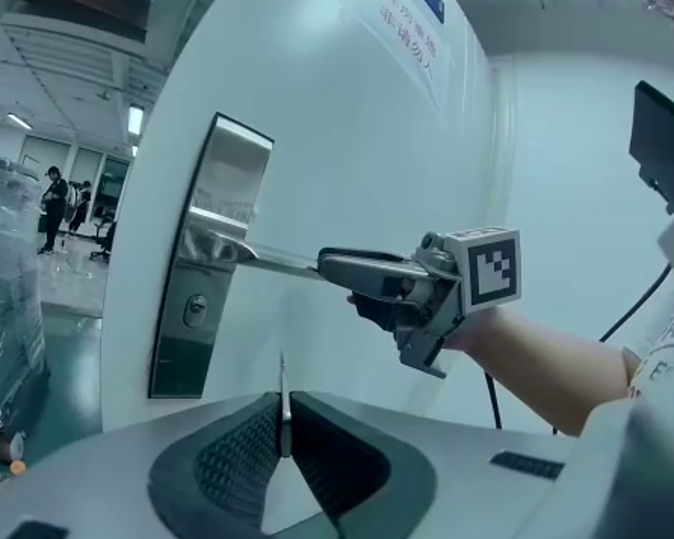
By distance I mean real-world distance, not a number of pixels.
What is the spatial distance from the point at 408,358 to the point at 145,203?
296mm

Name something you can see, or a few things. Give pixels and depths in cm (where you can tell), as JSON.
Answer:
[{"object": "metal plate", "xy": [225, 169], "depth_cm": 20.0}, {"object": "lock", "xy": [197, 308], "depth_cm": 20.8}, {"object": "key", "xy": [284, 378]}]

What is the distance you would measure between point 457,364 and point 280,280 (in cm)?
72.9

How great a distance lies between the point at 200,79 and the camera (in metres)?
0.162

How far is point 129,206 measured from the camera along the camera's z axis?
0.481 ft

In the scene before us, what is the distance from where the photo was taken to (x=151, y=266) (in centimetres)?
17.1

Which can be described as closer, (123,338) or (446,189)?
(123,338)

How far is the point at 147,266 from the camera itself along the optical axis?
0.168 metres

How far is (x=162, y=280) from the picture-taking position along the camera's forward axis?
18.0cm

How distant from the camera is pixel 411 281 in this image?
8.14 inches

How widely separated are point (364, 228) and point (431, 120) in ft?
1.011

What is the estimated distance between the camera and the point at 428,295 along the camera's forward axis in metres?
0.211

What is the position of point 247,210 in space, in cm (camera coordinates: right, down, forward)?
(-9.3, -6.4, 22.6)

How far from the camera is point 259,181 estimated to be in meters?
0.228

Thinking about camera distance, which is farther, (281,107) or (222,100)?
(281,107)

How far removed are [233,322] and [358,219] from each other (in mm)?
237

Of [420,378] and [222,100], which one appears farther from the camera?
[420,378]

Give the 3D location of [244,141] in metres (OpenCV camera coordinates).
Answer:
(-0.090, -0.135, 0.206)
